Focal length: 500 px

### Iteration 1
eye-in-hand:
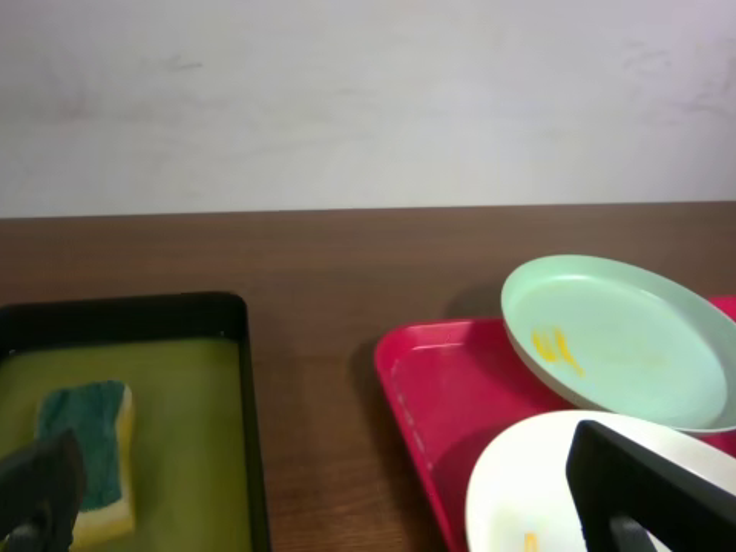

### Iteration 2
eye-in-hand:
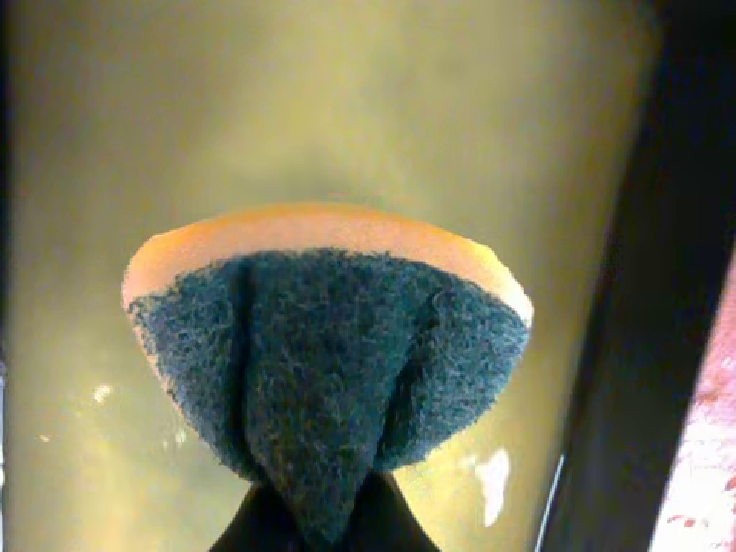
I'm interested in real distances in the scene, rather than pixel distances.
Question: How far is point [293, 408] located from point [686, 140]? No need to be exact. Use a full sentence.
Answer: The real-world distance between point [293, 408] and point [686, 140] is approximately 6 inches.

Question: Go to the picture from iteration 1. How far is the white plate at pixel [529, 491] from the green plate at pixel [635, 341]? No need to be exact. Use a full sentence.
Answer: The straight-line distance between the white plate at pixel [529, 491] and the green plate at pixel [635, 341] is 8 inches.

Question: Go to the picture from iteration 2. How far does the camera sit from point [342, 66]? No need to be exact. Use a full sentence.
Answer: Relative to the camera, point [342, 66] sits at a depth of 6 inches.

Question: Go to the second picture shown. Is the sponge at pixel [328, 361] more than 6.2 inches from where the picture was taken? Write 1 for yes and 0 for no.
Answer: 0

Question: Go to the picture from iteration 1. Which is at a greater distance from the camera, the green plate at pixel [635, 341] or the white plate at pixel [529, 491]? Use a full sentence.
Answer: Out of the green plate at pixel [635, 341] and the white plate at pixel [529, 491], the one further from the camera is the green plate.

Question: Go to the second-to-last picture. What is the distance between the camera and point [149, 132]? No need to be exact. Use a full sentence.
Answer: The distance between the camera and point [149, 132] comes out to 21 inches.

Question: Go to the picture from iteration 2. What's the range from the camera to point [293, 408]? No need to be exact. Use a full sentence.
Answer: Point [293, 408] sits 3 inches from the camera.

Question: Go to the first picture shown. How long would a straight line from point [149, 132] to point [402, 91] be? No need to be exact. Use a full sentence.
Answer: Going straight from point [149, 132] to point [402, 91] covers 12 inches.

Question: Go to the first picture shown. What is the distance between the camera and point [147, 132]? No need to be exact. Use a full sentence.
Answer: The depth at point [147, 132] is 21 inches.

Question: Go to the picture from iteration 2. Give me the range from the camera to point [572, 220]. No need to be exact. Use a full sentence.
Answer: Measured from the camera, point [572, 220] is 6 inches away.

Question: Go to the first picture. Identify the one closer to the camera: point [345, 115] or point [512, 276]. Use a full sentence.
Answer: Of the two, point [345, 115] and point [512, 276], the one nearest the camera is point [512, 276].

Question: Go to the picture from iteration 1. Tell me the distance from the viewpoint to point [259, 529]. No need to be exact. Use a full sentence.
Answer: Relative to the camera, point [259, 529] sits at a depth of 9 inches.

